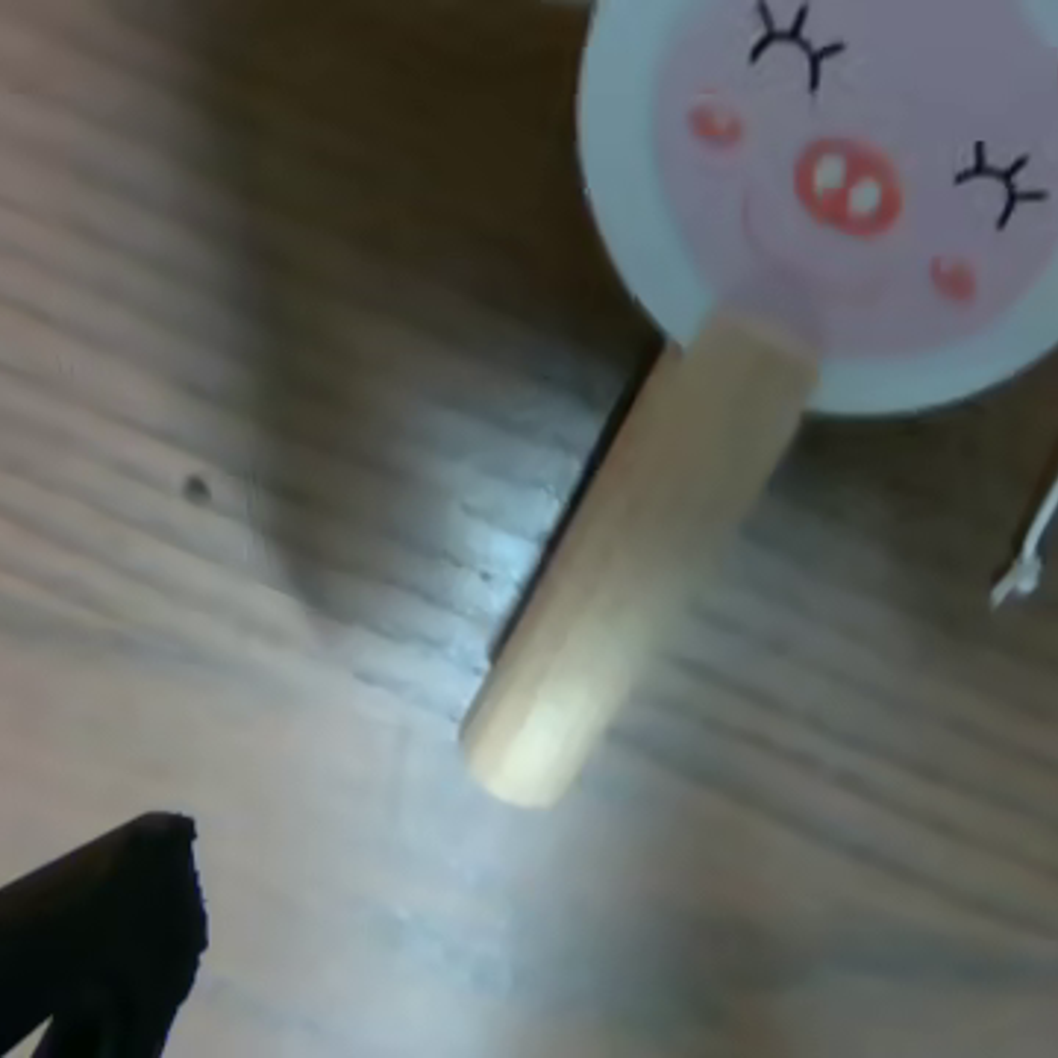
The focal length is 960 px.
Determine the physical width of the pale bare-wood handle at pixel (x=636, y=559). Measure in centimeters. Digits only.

1.4

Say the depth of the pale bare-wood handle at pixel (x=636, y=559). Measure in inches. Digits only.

3.7

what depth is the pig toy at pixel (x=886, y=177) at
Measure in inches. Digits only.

3.1

